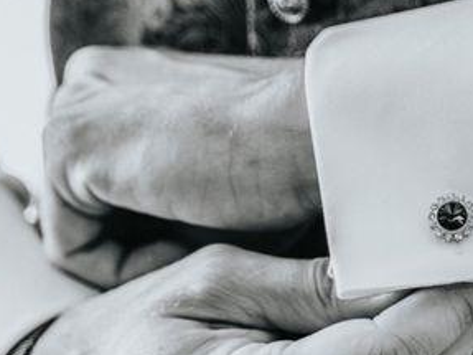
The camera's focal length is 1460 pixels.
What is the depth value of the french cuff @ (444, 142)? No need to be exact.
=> 44 cm
